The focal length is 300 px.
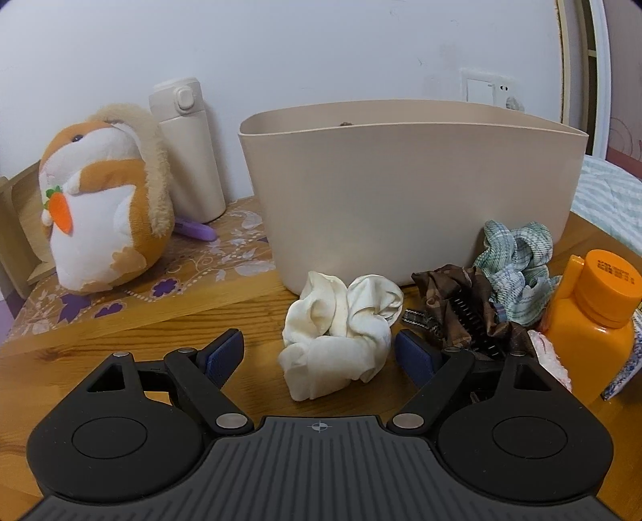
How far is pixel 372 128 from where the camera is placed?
0.13m

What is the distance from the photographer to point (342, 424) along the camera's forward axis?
6.0 cm

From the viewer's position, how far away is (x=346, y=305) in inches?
5.59

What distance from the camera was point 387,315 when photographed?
149 millimetres

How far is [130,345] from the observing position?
0.19 metres

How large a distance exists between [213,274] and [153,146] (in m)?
0.13

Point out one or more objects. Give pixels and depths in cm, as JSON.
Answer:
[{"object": "cream scrunchie", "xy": [341, 333], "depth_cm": 13.9}, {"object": "brown hair clip", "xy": [466, 313], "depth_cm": 13.0}]

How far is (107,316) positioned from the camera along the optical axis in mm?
216

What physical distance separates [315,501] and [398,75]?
0.49 meters

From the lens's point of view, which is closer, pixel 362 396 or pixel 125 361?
pixel 125 361

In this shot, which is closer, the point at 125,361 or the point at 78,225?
the point at 125,361

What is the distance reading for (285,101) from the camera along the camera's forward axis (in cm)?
36.3

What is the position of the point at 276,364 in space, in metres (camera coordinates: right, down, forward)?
(-0.026, 0.060, 0.169)

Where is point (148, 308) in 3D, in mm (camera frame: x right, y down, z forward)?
(-145, 39, 222)

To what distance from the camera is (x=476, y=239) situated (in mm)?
182

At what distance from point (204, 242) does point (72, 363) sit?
7.43 inches
